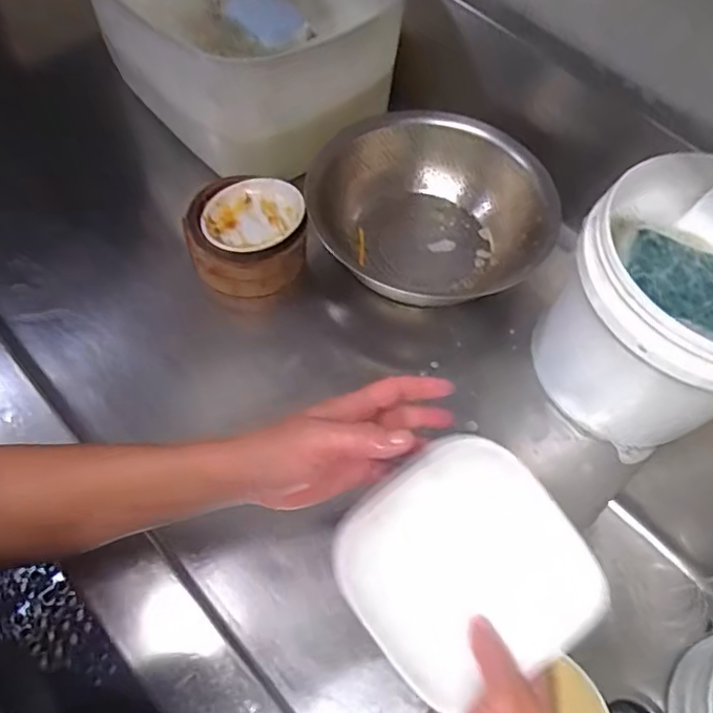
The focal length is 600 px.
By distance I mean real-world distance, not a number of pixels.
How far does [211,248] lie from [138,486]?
11.86 inches

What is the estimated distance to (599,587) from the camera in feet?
1.309

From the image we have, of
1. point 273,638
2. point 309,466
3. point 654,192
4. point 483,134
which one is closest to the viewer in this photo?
point 309,466

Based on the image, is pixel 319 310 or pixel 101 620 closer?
pixel 101 620

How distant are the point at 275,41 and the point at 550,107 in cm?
36.4

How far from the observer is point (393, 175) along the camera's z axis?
2.435ft

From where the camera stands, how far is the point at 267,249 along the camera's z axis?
2.053ft

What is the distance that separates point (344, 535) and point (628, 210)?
16.32 inches

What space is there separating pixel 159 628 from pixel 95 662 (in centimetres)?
5.1

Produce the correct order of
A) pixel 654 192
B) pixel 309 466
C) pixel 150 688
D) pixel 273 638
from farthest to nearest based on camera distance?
1. pixel 654 192
2. pixel 273 638
3. pixel 150 688
4. pixel 309 466

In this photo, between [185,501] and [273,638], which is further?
[273,638]

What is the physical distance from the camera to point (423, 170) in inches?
29.27

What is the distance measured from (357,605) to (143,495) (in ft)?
0.536

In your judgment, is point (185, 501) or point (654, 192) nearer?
point (185, 501)

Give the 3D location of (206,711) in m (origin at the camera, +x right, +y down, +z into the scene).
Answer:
(-0.117, 0.276, 0.461)

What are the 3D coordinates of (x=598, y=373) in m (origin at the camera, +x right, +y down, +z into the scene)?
(0.244, 0.017, 0.608)

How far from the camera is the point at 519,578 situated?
0.409 metres

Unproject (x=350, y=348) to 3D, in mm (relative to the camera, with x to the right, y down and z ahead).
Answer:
(-9, -11, 793)

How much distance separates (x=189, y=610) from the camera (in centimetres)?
49.3

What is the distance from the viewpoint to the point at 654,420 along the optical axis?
1.924ft

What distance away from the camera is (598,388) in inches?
24.10

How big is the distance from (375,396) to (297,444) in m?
0.074

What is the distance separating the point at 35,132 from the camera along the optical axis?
93.4 cm
